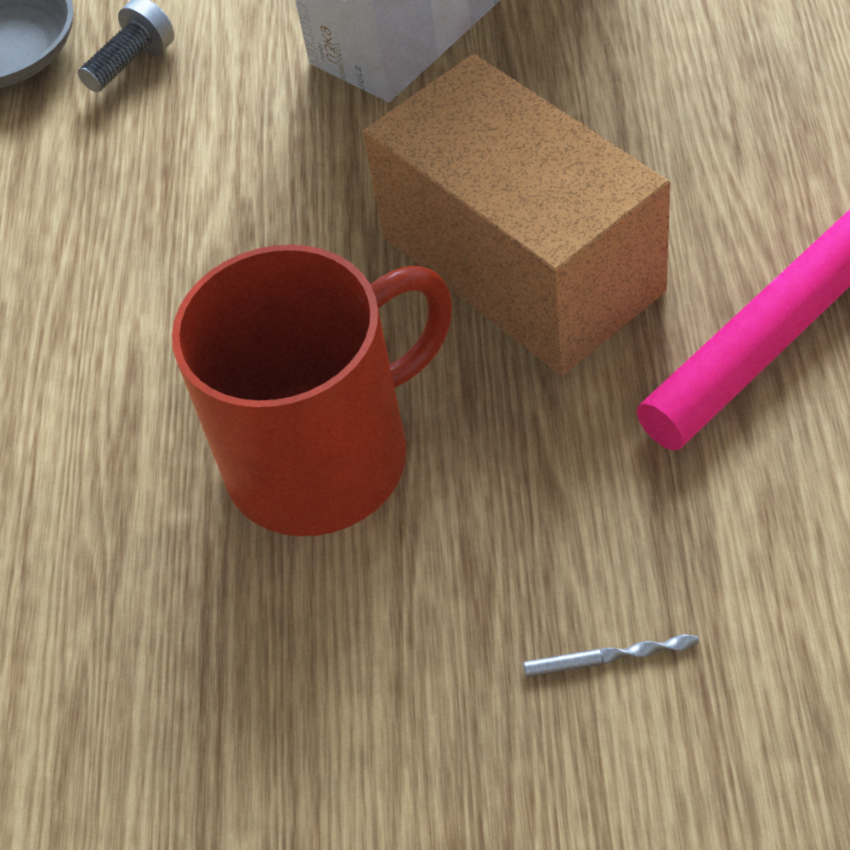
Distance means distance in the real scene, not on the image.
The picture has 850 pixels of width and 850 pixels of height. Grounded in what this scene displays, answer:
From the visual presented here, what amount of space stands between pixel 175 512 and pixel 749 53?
0.376 m

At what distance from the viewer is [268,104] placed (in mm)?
795

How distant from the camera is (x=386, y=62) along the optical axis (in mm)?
765

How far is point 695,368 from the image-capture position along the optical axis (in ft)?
2.082

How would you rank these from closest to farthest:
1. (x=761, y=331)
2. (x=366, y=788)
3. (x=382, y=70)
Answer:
(x=366, y=788)
(x=761, y=331)
(x=382, y=70)

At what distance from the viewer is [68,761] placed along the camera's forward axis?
1.935 ft

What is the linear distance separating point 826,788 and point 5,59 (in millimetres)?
573

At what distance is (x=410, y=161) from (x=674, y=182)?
0.146 m

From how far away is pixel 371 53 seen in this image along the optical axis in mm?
763

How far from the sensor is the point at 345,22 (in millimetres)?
759

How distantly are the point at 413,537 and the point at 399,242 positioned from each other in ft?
0.520

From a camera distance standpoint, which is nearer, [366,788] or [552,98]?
[366,788]

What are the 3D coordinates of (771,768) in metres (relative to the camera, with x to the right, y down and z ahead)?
(0.127, 0.126, 0.558)

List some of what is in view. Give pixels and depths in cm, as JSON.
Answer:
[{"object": "box", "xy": [521, 211], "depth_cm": 63.4}]

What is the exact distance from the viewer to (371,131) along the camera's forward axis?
0.671 meters

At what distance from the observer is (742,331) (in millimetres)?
643

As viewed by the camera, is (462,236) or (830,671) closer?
(830,671)

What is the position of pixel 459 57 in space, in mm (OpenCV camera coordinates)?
(18, -193, 800)
